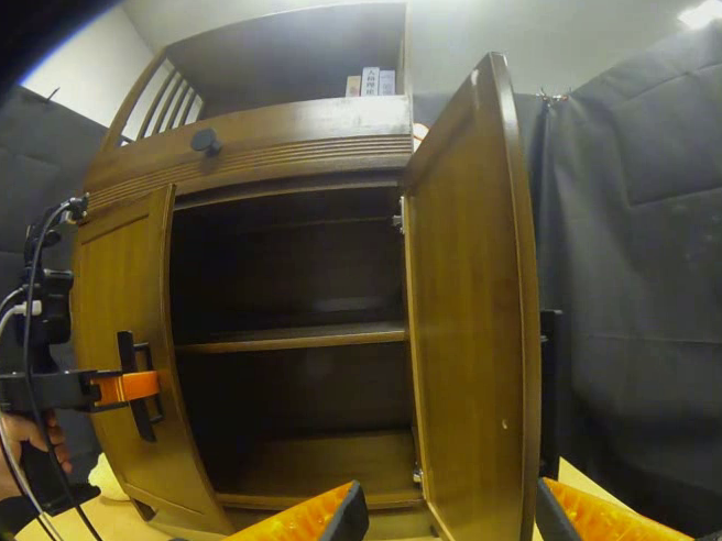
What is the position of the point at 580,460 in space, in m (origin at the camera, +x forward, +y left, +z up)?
(0.866, -0.716, -0.718)

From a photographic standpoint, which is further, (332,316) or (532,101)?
(532,101)

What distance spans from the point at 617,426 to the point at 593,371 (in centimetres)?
22.5

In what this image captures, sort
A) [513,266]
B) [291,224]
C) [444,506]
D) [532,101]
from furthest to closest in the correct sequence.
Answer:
1. [532,101]
2. [291,224]
3. [444,506]
4. [513,266]

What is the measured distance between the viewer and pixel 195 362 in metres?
0.788

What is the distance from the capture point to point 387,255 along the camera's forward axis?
79.3 cm

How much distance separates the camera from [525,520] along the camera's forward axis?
0.140 m

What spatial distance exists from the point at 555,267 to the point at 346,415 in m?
0.945

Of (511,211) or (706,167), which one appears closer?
(511,211)

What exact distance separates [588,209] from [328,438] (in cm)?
114.4

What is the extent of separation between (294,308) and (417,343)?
40.9 centimetres

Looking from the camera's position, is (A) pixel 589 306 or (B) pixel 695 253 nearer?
(B) pixel 695 253

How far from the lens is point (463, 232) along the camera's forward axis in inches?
9.63

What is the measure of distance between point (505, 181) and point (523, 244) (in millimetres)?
42

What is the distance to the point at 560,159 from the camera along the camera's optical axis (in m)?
1.215

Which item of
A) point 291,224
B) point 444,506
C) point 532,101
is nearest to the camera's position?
point 444,506

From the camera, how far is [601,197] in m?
0.988

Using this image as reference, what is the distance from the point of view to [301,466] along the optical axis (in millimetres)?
578

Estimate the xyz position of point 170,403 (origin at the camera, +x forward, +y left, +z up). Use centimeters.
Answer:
(36.8, 24.7, -16.5)

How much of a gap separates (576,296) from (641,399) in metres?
0.467

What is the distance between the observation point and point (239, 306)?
0.777 metres

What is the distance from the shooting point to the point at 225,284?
0.780 metres

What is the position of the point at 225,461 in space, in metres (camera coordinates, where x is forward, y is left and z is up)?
(0.607, 0.312, -0.419)
